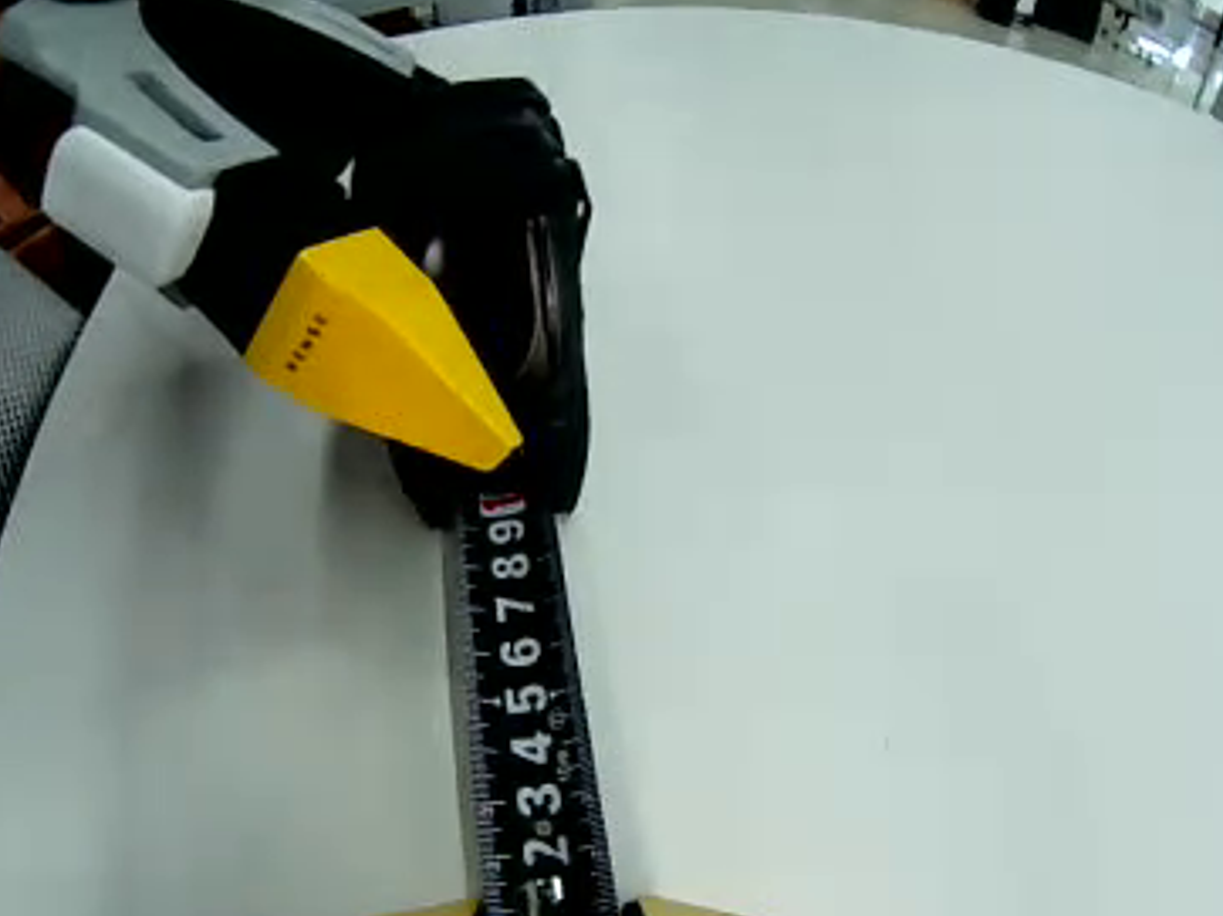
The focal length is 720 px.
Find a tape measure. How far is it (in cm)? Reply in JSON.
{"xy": [535, 826], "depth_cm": 11.7}
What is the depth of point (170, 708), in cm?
15.2
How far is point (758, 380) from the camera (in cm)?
18.9
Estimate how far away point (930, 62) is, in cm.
34.0
